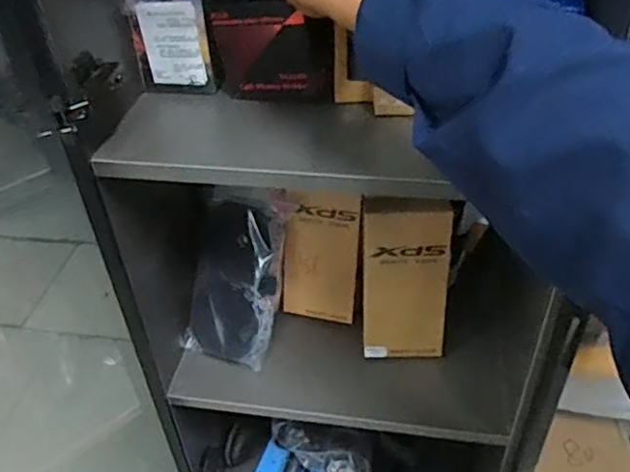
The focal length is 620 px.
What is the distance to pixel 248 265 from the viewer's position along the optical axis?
2.359 ft

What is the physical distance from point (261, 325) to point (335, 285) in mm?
103

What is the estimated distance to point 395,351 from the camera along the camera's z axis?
722 mm

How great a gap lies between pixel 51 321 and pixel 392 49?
1.151 metres

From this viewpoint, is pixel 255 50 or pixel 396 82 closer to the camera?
pixel 396 82

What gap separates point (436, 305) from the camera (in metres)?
0.680

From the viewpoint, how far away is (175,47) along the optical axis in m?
0.543

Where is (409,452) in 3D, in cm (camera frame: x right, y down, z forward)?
(14.1, 32.3, 92.9)

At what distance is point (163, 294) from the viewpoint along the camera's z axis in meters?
0.726

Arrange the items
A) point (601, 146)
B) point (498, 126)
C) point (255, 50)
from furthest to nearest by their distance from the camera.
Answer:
point (255, 50) → point (498, 126) → point (601, 146)

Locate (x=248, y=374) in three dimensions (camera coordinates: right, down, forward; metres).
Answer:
(-0.081, 0.169, 0.754)

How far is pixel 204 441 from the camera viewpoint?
2.770 ft

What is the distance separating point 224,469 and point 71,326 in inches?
21.87

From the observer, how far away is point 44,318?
1291 millimetres

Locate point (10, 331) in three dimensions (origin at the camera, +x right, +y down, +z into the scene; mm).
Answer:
(-603, 189, 1220)

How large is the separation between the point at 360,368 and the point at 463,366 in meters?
0.122

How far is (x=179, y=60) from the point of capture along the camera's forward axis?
0.549m

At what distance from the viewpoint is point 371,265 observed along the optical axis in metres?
0.666

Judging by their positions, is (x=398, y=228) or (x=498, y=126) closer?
(x=498, y=126)

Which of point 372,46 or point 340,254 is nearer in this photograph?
point 372,46

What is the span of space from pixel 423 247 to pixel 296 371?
231 millimetres

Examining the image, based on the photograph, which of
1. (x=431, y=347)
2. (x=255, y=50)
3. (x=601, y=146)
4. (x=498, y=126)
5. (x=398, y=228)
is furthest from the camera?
(x=431, y=347)

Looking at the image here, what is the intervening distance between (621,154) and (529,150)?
0.142 ft
